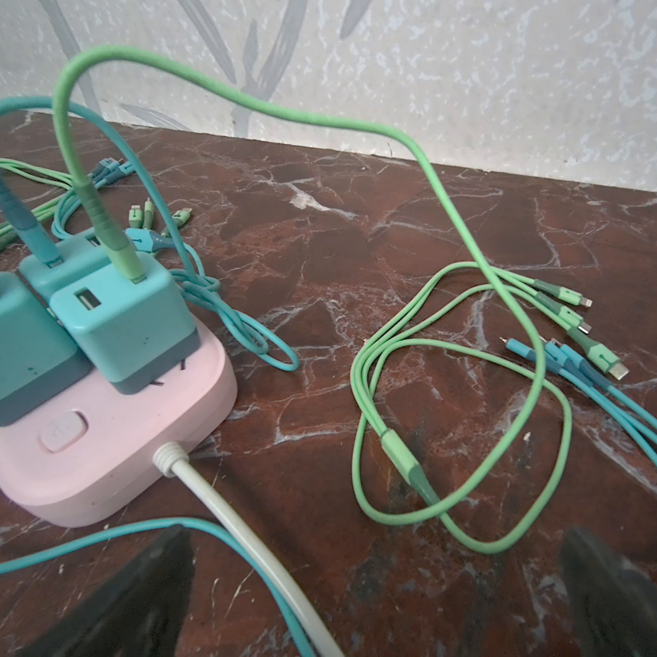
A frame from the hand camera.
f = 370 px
Prompt: Is the teal plug at column 84, row 256 within a radius of 28 cm around the gripper fingertips?
Response: Yes

